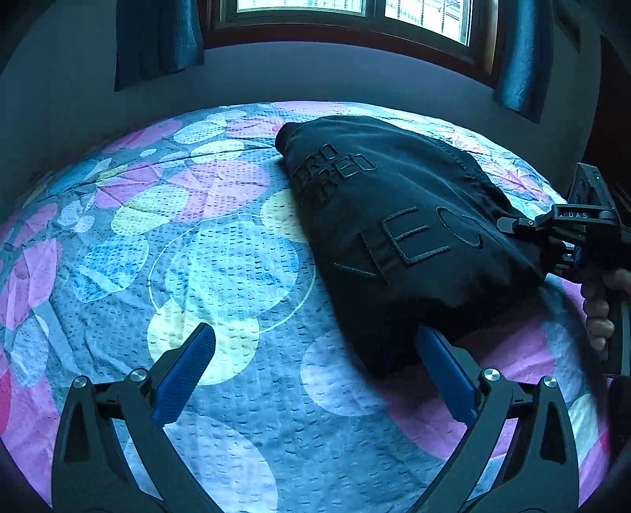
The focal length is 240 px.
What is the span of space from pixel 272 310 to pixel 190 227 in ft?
0.439

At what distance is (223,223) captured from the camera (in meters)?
0.235

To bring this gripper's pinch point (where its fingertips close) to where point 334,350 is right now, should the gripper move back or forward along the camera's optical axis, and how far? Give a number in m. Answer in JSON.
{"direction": "forward", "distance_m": 0.023}

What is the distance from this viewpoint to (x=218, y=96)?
24.41 inches

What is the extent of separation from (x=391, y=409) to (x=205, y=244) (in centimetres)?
20.5

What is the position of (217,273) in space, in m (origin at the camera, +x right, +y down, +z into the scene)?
(-0.083, 0.013, 0.191)

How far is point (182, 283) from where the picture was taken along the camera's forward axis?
0.179m

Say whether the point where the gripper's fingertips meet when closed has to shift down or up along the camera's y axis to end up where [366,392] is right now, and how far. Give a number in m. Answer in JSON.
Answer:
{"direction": "down", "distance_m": 0.047}

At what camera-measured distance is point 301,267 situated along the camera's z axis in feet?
0.664

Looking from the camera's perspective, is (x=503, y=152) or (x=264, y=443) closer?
(x=264, y=443)

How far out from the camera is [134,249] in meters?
0.196

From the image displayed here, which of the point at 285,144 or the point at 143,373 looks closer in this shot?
the point at 143,373

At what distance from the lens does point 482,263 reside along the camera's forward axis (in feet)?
0.393

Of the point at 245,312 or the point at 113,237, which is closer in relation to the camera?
the point at 245,312

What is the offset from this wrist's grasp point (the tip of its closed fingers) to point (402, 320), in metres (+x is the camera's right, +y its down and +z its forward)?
(0.045, -0.002, -0.011)

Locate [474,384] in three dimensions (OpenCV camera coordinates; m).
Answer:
(0.055, 0.044, 0.063)

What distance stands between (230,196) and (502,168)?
572mm

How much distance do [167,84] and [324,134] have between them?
0.733 meters

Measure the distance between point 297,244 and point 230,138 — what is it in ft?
0.938

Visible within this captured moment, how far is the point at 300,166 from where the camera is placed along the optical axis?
0.785 ft

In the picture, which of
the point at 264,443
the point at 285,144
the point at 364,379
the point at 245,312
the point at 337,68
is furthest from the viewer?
the point at 337,68

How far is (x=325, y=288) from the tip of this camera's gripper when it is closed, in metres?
0.060

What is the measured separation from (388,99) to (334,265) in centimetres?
83.2

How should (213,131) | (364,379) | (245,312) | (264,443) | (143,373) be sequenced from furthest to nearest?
(213,131) → (245,312) → (364,379) → (264,443) → (143,373)

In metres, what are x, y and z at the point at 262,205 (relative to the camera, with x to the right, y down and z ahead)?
(-0.060, -0.057, 0.259)

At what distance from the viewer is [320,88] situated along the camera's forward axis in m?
0.666

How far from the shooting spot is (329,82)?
655 mm
